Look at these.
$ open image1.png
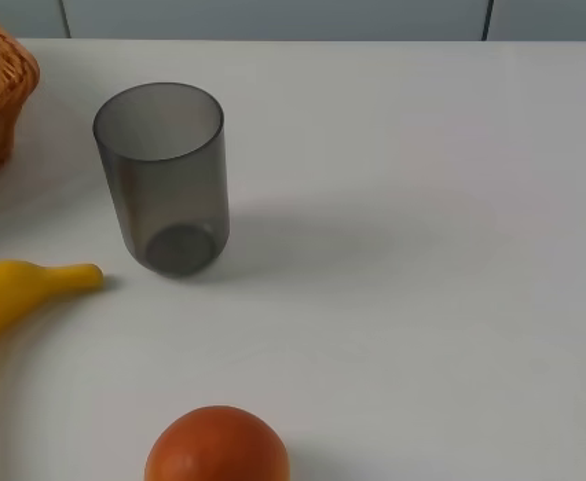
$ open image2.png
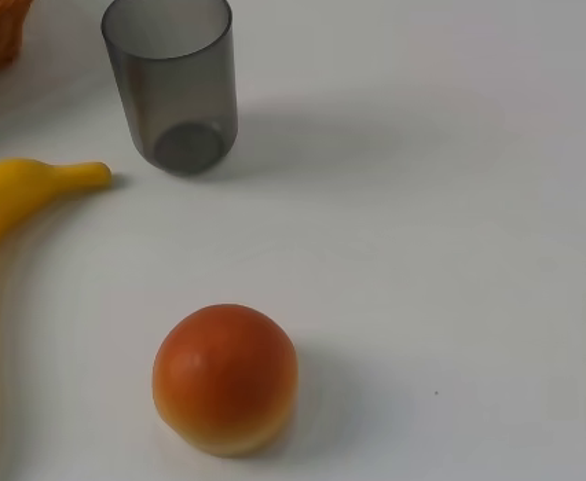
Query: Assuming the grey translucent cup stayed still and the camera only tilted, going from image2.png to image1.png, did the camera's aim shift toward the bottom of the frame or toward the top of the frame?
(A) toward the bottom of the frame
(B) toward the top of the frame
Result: (B)
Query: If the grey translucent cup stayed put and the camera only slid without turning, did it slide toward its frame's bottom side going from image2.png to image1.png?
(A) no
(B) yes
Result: (A)
